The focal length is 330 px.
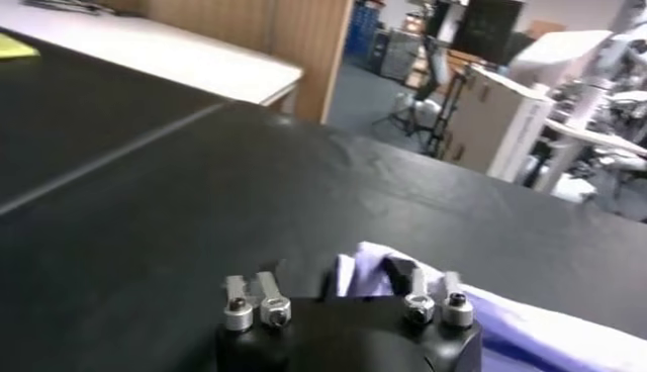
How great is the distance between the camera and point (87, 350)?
200 millimetres

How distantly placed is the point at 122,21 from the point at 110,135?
912 millimetres

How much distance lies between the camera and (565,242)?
1.563 feet

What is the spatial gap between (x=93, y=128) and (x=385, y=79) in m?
6.09

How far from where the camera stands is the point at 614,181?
3599 mm

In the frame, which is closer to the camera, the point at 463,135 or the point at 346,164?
the point at 346,164

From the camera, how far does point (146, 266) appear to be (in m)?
0.26

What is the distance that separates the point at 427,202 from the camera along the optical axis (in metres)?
0.48

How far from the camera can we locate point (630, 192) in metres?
3.47

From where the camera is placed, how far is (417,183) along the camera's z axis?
0.53m

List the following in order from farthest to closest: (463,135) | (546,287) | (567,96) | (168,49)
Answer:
(567,96) > (463,135) > (168,49) > (546,287)

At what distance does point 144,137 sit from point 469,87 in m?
1.73

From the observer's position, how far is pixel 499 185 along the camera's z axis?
1.979 ft

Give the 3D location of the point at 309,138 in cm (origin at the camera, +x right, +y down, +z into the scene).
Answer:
(-2.4, -8.3, 57.5)

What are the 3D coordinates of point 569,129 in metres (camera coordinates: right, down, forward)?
(0.952, -0.221, 1.273)

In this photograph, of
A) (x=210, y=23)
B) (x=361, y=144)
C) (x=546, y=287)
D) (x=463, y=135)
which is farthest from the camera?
(x=463, y=135)

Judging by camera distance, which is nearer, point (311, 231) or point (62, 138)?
point (311, 231)

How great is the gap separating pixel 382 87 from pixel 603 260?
17.150ft

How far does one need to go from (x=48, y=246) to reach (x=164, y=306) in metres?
0.11

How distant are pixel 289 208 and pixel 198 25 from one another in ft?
4.31

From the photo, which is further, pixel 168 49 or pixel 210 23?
pixel 210 23

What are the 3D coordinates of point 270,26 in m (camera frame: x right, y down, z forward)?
(-0.224, -0.668, 1.379)

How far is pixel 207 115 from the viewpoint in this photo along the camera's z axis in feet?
1.86
